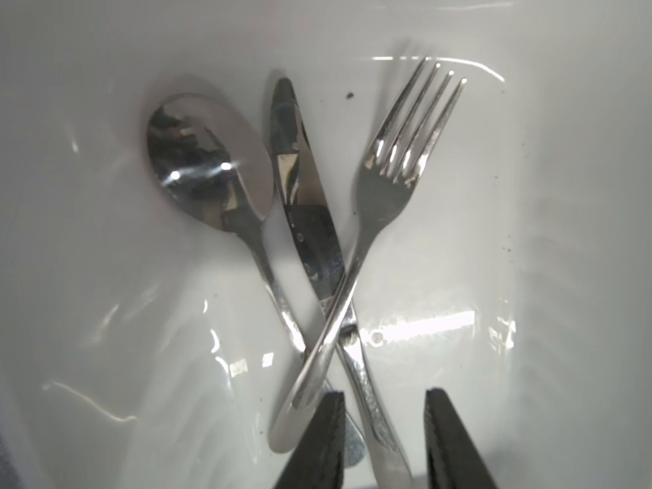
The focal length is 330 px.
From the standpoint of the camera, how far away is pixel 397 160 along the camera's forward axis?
122mm

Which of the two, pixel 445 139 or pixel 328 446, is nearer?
pixel 328 446

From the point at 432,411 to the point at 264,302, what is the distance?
79mm

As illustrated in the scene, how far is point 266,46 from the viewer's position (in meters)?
0.111

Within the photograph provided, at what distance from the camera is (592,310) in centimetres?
10.5

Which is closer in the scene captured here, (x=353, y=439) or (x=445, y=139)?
(x=445, y=139)

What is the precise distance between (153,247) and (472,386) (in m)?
0.152

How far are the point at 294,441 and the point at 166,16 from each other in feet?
0.541

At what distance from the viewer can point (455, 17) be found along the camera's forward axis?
0.107m

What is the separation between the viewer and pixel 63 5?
107mm

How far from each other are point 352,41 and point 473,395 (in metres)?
0.159

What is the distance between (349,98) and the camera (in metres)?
0.115

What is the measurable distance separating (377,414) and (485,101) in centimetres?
14.0

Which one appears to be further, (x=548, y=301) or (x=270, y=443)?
(x=270, y=443)

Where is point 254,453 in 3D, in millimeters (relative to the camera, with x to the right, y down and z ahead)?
(-31, 89, 163)

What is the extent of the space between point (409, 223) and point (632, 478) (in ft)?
0.363

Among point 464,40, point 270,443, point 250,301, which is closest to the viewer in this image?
point 464,40

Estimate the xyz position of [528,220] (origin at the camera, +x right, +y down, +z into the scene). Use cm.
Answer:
(8.8, -1.0, 13.0)

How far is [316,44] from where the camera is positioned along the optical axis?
111 mm

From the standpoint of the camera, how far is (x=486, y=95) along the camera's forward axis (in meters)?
0.115

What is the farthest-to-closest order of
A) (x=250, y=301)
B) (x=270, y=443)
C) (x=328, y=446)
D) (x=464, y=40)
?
(x=270, y=443)
(x=250, y=301)
(x=464, y=40)
(x=328, y=446)

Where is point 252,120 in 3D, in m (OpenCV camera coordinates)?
(-0.025, -0.041, 0.119)

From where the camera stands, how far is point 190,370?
0.146 meters
